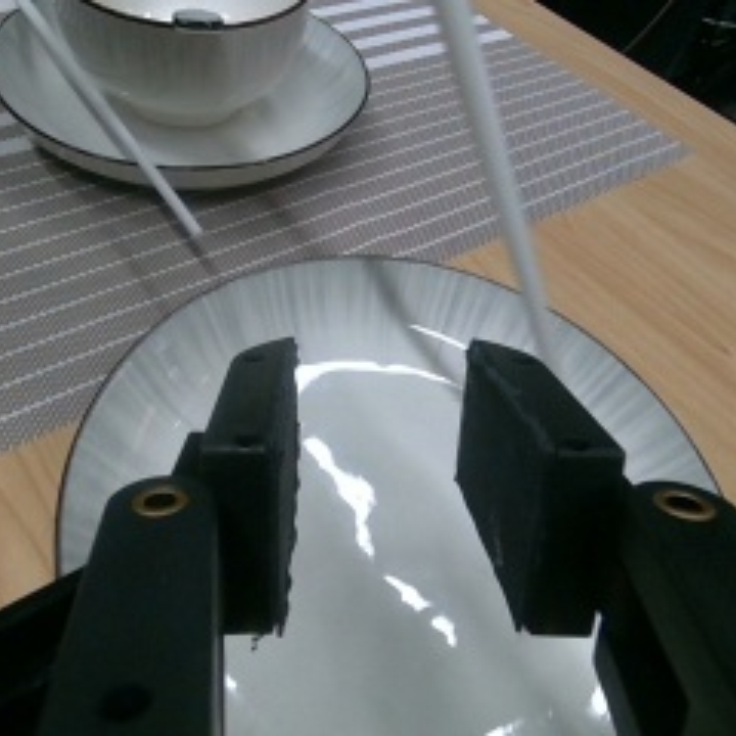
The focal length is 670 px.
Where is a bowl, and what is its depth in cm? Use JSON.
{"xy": [188, 56], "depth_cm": 26.3}
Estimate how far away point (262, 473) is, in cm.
7.5
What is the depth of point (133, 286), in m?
0.263
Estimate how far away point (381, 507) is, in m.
0.206
